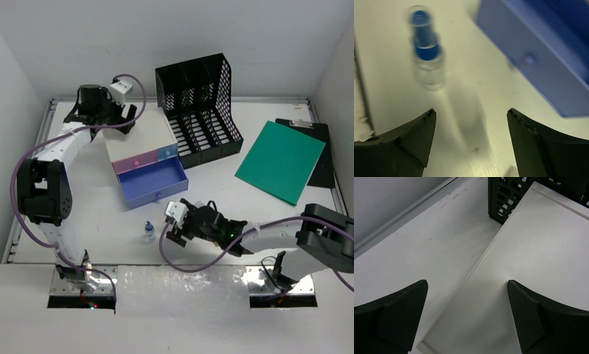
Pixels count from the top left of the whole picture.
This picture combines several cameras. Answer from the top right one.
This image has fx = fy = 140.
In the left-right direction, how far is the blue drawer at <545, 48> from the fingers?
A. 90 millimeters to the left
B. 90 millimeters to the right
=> B.
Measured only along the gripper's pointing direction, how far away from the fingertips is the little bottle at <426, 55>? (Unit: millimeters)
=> 19 millimeters
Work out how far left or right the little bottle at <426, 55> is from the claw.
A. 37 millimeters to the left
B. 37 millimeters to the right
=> A.
